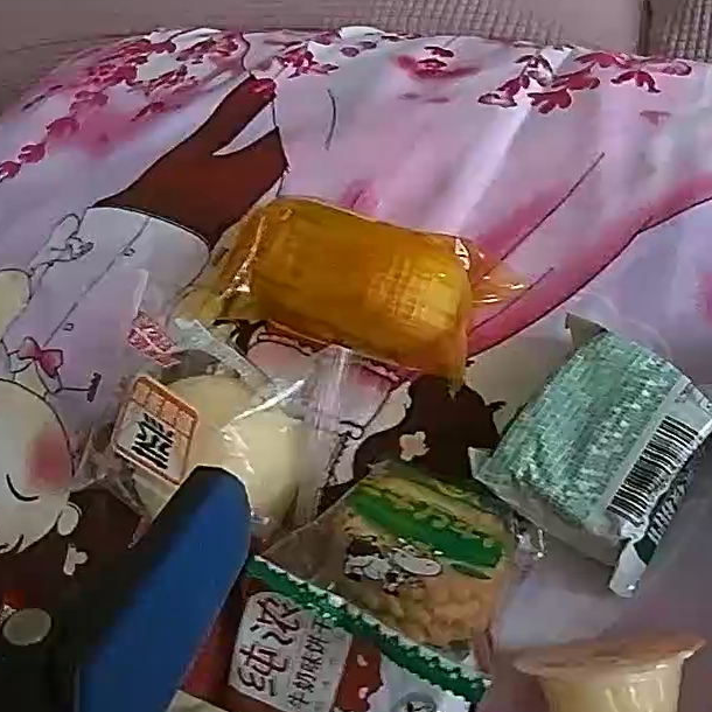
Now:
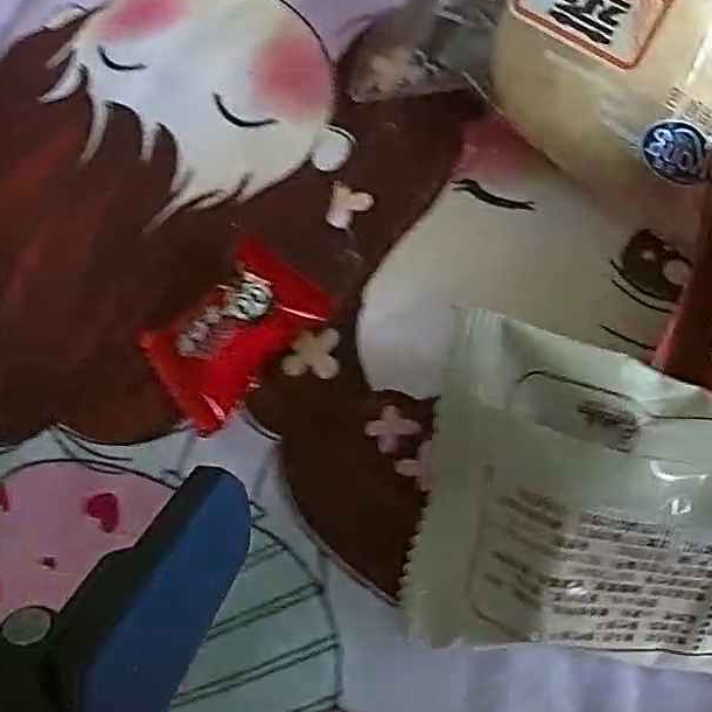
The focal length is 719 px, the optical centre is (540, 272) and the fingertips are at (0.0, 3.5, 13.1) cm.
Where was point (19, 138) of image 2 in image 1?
out of view
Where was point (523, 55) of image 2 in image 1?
[128, 474]
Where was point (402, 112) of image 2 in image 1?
[107, 493]
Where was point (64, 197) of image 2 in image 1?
out of view
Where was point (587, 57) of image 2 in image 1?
[155, 478]
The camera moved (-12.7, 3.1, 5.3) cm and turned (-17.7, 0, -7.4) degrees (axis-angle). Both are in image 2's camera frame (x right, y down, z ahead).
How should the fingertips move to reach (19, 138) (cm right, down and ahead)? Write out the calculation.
In image 1: out of view, so can't triangulate
Estimated depth ≈ 16.2 cm
Right of the camera ≈ -14.8 cm
Down from the camera ≈ -3.8 cm
Offset = (right, down, depth) − fingertips = (-14.8, -3.8, 16.2) − (0.0, 3.5, 13.1) = (-14.8, -7.3, 3.1) cm
Between the fingers? no
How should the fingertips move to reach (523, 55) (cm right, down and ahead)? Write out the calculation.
In image 1: (128, 474)
Lens distortion: too large to triangulate
Estimated depth ≈ 14.4 cm
Right of the camera ≈ -0.4 cm
Down from the camera ≈ -4.5 cm
Offset = (right, down, depth) − fingertips = (-0.4, -4.5, 14.4) − (0.0, 3.5, 13.1) = (-0.4, -8.0, 1.3) cm
Between the fingers? no
